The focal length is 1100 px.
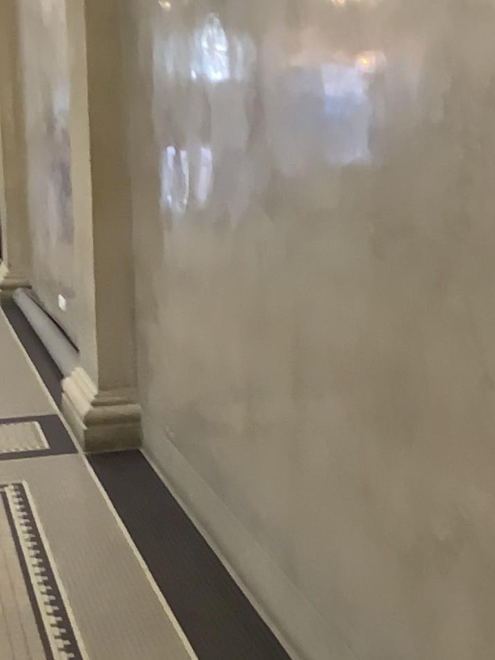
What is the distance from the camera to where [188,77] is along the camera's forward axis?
380cm

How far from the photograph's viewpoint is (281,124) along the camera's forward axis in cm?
300

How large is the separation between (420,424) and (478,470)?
24 cm

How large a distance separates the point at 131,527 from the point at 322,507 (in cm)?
141

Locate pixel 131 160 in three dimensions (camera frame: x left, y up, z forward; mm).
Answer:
(518, 757, 4876)

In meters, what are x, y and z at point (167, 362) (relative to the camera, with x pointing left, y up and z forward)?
(0.33, -0.13, 4.47)

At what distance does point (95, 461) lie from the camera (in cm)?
493

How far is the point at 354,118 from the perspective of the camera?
254 centimetres

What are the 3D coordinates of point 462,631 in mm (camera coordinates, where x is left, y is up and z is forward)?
(-423, -594, 2211)

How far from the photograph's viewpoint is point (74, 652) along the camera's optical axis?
3189mm

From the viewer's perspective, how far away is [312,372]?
9.56 ft

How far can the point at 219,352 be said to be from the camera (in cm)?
372

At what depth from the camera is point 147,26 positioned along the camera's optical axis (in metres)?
4.47

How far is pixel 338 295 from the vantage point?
271 centimetres
